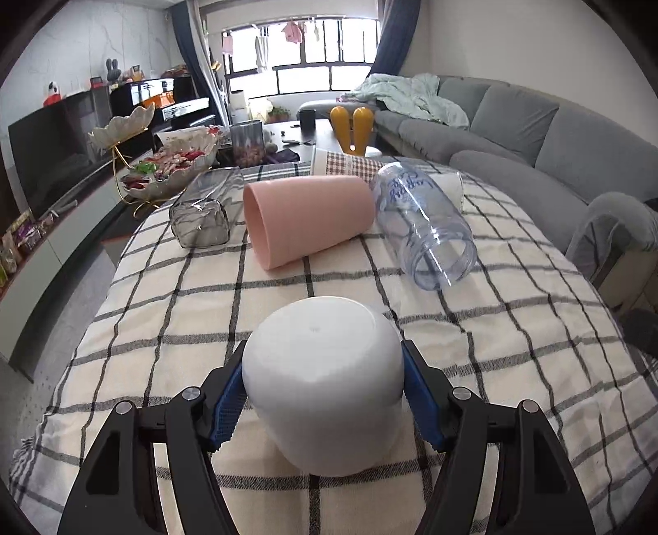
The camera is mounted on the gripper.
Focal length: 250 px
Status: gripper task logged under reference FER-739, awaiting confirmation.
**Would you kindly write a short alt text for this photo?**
A gripper reaches toward a rounded white object on a checked tablecloth in a living room.

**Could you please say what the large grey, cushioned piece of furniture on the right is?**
A sofa

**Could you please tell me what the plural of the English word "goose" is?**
Geese

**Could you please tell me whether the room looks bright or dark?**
Bright, with daylight

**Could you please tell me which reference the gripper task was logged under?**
FER-739

**Tell me how far into the scene the point seen at x=322, y=382 sits, measured from the camera. Report lengths in inches.**
Maybe 2.9 in.

**Estimate the camera's range to the spot at pixel x=304, y=326. Report lengths in inches.**
Maybe 3.6 in.

